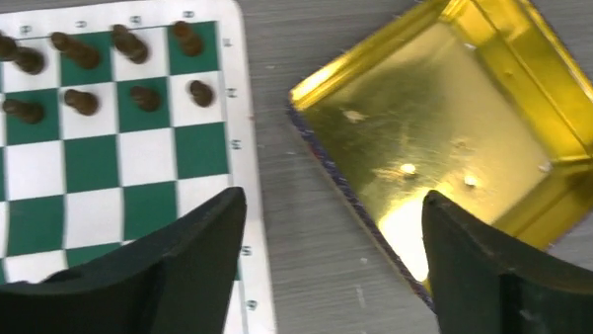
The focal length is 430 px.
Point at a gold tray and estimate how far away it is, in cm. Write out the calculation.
Pixel: (556, 73)
Opposite edges: (356, 213), (572, 57)
Size in the image = sqrt((572 - 356)^2 + (213 - 57)^2) = 266 px
Physical size ≈ 17.4 cm
Distance = focal length * physical size / size in the image = 430 * 17.4 / 266 = 28.1 cm
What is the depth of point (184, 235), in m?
0.099
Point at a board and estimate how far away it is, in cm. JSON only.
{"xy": [103, 162], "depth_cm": 28.9}
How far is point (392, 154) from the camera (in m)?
0.305
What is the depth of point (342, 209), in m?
0.302
